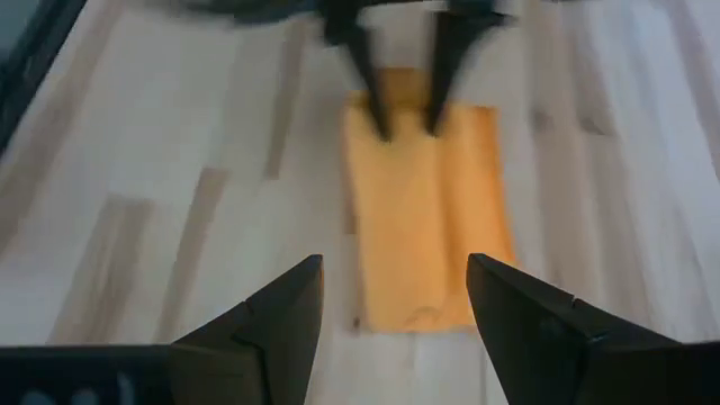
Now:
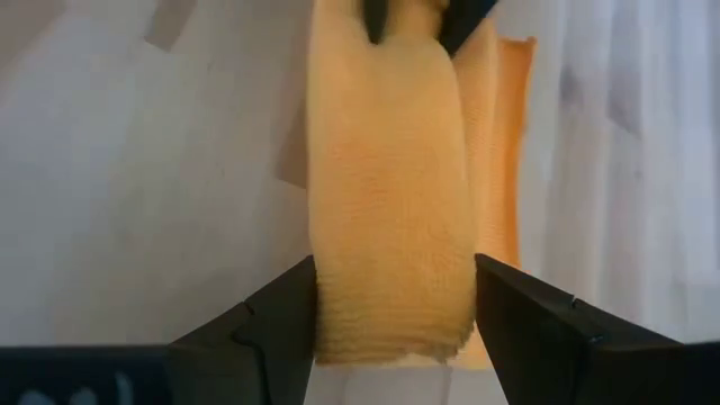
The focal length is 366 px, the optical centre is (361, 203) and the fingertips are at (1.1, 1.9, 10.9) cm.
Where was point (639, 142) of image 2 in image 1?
[615, 140]
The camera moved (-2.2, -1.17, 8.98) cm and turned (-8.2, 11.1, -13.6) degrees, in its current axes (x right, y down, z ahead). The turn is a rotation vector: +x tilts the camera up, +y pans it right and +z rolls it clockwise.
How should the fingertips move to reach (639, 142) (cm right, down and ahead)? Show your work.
Match in image 1: (615, 140)
Lens distortion: small
Without the rotation = (615, 140) rotated by (8.2, -11.1, 13.6) degrees = (539, 144)
Shift in x = 539 - 639 = -100 px
Pixels from centre = 539 - 361 = 178 px
Depth = (focal length * move right - pixels from centre * move ahead) / shift = (366 * (-2.2) - 178 * 8.98) / (-100) = (-805.2 - 1598.44) / (-100) = -2403.64 / (-100) = 24.0 cm
Right of the camera ≈ 18.5 cm
Down from the camera ≈ -4.1 cm
From the fingertips = (right, down, depth) - fingertips = (18.5, -4.1, 24.0) - (1.1, 1.9, 10.9) = (17.4, -6.0, 13.1) cm
Would closing now pinch that exact spot? no
